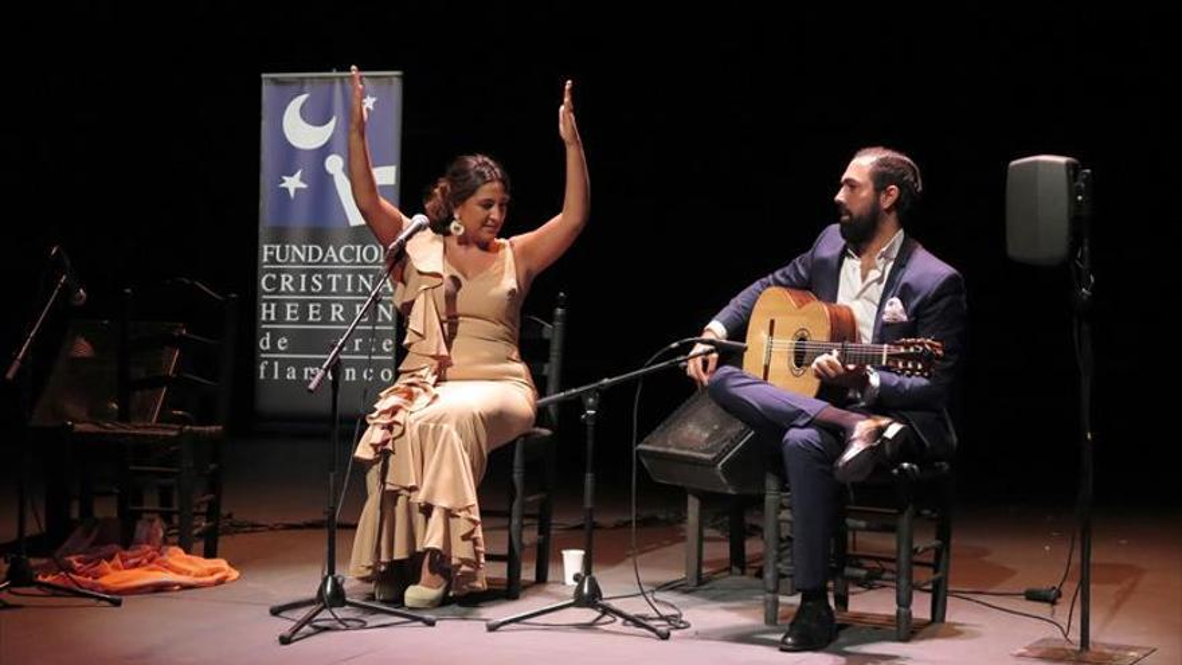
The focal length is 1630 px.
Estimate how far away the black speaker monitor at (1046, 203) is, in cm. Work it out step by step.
Edges: (1043, 155), (1034, 265)
Physical size across the line of sight: about 30.8 cm
Size in the image = sqrt((1043 - 1034)^2 + (265 - 155)^2) = 110 px
Distance = focal length * physical size / size in the image = 1630 * 30.8 / 110 = 456.4 cm
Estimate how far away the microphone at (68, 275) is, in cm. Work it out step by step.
Edges: (55, 244), (82, 305)
Physical size across the line of sight: about 21.1 cm
Size in the image = sqrt((82 - 55)^2 + (305 - 244)^2) = 67 px
Distance = focal length * physical size / size in the image = 1630 * 21.1 / 67 = 513.3 cm
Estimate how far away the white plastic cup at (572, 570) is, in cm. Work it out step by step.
Edges: (570, 548), (573, 585)
Physical size across the line of sight: about 12.8 cm
Size in the image = sqrt((573 - 570)^2 + (585 - 548)^2) = 37 px
Distance = focal length * physical size / size in the image = 1630 * 12.8 / 37 = 563.9 cm
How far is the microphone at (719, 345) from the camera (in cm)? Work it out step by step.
Edges: (684, 339), (747, 347)
Physical size across the line of sight: about 18.1 cm
Size in the image = sqrt((747 - 684)^2 + (347 - 339)^2) = 64 px
Distance = focal length * physical size / size in the image = 1630 * 18.1 / 64 = 461.0 cm
